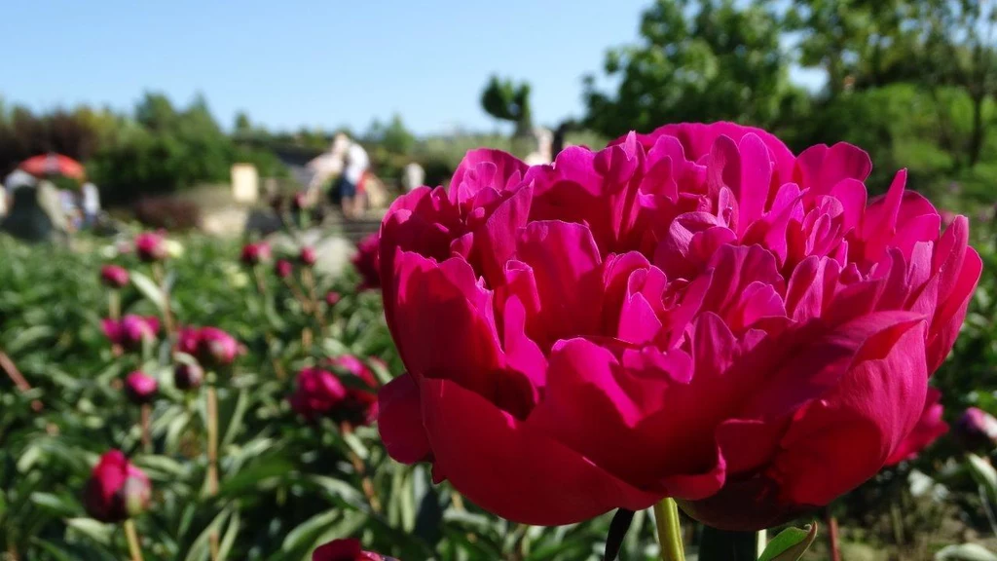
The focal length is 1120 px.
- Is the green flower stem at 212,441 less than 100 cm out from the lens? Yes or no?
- yes
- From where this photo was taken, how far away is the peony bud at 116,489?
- about 63.5 cm
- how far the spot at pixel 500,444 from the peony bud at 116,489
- about 37.4 cm
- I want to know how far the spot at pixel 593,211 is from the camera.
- about 38.0 cm
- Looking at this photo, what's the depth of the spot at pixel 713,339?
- about 33.8 cm
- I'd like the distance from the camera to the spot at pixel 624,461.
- about 34.5 cm
